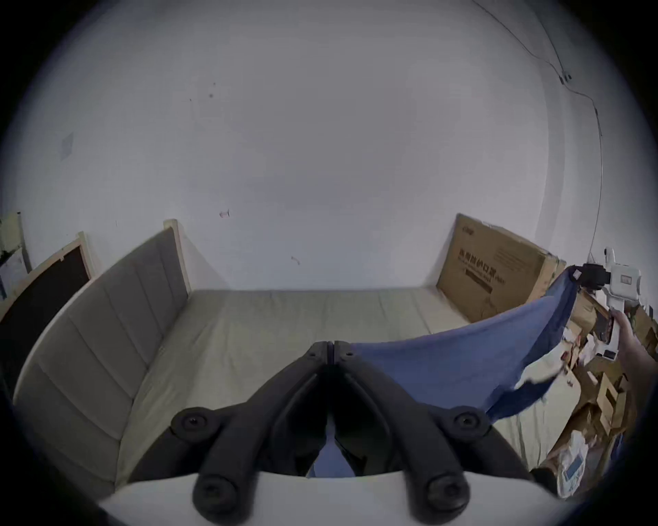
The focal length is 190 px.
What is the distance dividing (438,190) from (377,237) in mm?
438

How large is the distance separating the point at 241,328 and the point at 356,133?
37.22 inches

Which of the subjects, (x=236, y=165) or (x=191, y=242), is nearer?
(x=236, y=165)

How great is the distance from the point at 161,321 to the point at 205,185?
599mm

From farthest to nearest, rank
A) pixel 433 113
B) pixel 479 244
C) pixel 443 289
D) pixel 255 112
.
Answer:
1. pixel 443 289
2. pixel 479 244
3. pixel 433 113
4. pixel 255 112

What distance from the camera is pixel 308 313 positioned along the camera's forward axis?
0.840m

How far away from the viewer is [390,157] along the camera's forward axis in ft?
2.570

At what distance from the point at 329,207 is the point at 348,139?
12.48 inches

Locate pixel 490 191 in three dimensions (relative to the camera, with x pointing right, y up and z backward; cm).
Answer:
(107.0, 48.2, -94.5)

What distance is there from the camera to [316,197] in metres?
0.819

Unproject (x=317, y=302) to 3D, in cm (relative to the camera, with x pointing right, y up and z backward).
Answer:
(-5.7, -18.6, -91.9)

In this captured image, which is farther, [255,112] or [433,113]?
[433,113]

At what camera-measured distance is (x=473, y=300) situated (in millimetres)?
871

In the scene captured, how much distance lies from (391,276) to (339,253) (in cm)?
35.6

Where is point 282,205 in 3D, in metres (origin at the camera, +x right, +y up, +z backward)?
(-0.205, 0.254, -0.808)

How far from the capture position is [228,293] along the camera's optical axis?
89.7cm

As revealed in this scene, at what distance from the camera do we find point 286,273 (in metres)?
0.957

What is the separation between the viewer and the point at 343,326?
2.591ft

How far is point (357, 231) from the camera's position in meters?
0.926

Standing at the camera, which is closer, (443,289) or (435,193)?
(435,193)

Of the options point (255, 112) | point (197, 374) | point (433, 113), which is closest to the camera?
point (197, 374)

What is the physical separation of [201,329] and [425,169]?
1.261 m

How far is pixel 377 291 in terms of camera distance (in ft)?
3.465
